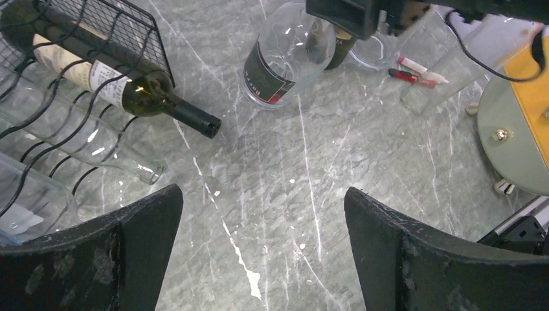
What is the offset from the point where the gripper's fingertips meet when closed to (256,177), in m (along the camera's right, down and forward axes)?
(-0.020, 0.012, 0.266)

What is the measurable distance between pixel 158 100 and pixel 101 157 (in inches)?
4.47

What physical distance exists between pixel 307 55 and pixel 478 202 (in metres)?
0.399

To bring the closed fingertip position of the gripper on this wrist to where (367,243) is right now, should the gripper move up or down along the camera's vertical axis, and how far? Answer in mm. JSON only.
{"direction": "down", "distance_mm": 18}

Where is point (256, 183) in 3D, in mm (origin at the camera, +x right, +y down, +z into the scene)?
(-26, 39, 412)

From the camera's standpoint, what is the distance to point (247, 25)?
49.8cm

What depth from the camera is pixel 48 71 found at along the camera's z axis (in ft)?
1.312

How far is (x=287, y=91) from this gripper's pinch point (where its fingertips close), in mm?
251

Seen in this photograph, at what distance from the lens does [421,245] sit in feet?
0.244

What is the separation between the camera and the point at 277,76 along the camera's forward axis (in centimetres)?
34.5

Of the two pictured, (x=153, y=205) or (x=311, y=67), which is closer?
(x=153, y=205)

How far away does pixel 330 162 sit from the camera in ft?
1.460

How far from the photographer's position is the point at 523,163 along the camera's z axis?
16.74 inches

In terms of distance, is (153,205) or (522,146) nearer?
(153,205)

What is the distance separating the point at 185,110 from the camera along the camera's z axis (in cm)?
36.3

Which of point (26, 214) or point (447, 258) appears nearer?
point (447, 258)

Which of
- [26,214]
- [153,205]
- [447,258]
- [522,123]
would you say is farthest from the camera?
[522,123]

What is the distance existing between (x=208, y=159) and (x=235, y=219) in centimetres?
9.6

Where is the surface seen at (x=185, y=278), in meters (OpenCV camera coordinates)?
(-0.113, 0.155, 0.356)

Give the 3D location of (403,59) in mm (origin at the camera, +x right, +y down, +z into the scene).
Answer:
(248, -187, 533)

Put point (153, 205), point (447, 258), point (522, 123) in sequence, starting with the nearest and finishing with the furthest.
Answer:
point (447, 258)
point (153, 205)
point (522, 123)

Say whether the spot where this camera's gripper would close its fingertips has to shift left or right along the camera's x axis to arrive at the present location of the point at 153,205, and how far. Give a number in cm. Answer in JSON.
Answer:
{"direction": "left", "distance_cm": 4.2}

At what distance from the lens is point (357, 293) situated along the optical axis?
1.280 ft

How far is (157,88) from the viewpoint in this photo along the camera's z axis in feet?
1.177

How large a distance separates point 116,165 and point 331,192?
312 mm

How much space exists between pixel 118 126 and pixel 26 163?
119 millimetres

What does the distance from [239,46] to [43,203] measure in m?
0.363
